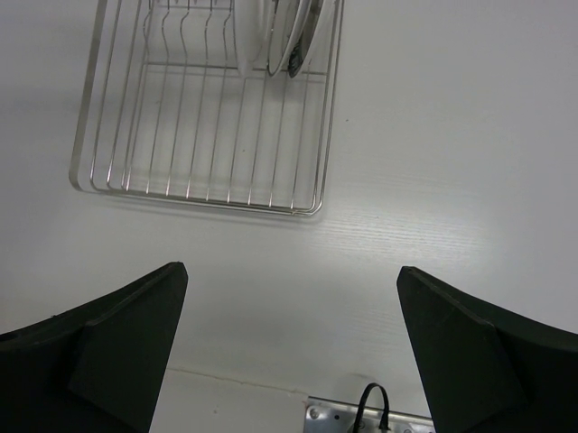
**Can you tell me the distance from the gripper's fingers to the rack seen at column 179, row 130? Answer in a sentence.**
I estimate 17.5 inches.

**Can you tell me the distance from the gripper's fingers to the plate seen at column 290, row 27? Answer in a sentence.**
I estimate 13.1 inches.

